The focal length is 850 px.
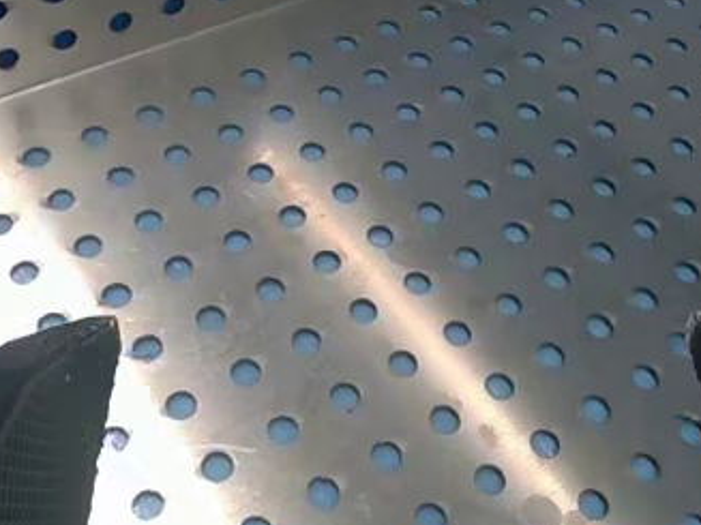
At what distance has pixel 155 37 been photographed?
0.765 feet

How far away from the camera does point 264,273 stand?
20.2cm

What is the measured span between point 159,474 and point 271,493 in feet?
0.075

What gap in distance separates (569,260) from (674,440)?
0.051m

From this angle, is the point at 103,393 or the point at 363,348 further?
the point at 363,348

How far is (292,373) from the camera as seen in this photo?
0.619 feet

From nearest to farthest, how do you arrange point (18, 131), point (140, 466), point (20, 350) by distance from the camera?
point (20, 350), point (140, 466), point (18, 131)

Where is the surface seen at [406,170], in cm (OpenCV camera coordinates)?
(1.4, -2.5, 22.7)

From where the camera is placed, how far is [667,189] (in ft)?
0.786

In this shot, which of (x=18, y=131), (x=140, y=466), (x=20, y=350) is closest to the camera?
(x=20, y=350)

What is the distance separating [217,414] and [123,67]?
104 mm

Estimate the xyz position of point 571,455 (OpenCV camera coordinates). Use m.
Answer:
(0.048, 0.042, 0.188)

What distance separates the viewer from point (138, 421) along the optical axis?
0.177m

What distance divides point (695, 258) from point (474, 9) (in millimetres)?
103

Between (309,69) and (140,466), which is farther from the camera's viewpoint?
(309,69)

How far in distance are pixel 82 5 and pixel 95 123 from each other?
3.0 cm

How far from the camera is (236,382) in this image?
0.186m

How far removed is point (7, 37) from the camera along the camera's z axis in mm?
203

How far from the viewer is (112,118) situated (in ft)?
0.718

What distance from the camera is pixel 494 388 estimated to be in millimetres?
196

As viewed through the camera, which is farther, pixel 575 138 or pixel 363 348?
pixel 575 138

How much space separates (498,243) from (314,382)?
0.064 m

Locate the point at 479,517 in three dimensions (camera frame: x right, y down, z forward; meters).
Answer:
(0.026, 0.053, 0.177)
